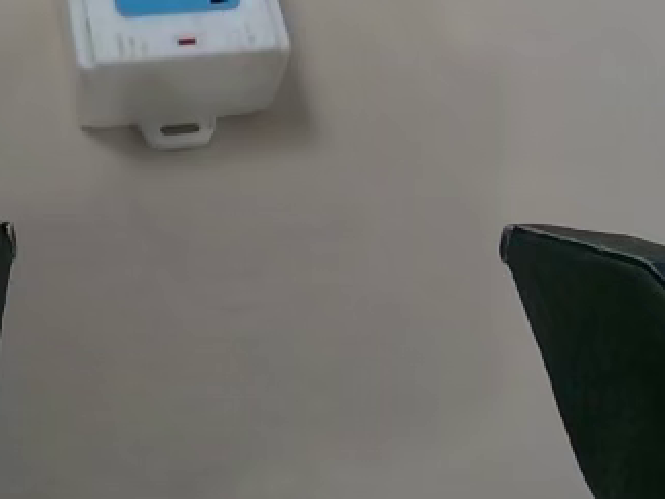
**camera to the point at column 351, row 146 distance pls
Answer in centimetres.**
About 24.9 centimetres from the camera.

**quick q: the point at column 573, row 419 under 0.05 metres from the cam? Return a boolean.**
False

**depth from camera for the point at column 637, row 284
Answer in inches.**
Looks like 3.2 inches.

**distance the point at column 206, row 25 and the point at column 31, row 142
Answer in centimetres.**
My estimate is 6.0 centimetres.

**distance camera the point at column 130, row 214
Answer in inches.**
Close to 8.6 inches.

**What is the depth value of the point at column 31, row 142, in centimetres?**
Maybe 21.8 centimetres.

